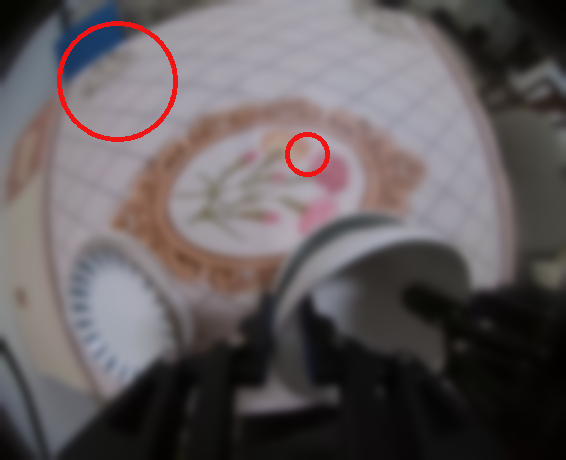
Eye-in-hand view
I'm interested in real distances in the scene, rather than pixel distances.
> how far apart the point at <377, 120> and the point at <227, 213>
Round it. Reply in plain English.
That's roughly 22 cm.
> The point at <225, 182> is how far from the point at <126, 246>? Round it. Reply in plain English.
Best guess: 12 cm.
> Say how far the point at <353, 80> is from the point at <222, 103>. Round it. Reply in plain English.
I'd say 17 cm.
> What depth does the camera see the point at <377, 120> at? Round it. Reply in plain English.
23 cm from the camera.
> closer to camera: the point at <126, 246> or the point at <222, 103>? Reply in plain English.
The point at <126, 246> is closer.
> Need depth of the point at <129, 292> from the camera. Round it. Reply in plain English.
Its depth is about 19 cm.
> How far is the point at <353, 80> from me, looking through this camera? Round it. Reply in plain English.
It's 22 cm away.
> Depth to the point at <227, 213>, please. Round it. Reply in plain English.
It's 22 cm away.
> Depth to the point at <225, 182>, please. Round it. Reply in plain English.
It's 22 cm away.
